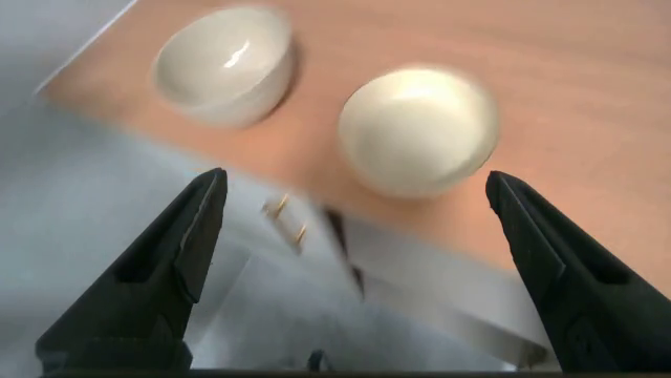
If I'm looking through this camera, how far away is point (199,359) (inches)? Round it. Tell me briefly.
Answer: In this image, the depth of point (199,359) is roughly 39 in.
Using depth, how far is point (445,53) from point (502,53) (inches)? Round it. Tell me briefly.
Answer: The distance from point (445,53) to point (502,53) is 2 in.
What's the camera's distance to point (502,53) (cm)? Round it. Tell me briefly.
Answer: The depth of point (502,53) is 37 cm.
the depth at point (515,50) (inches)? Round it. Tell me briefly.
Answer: Point (515,50) is at a depth of 14 in.
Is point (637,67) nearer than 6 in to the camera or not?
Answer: Nope
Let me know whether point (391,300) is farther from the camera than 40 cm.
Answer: Yep
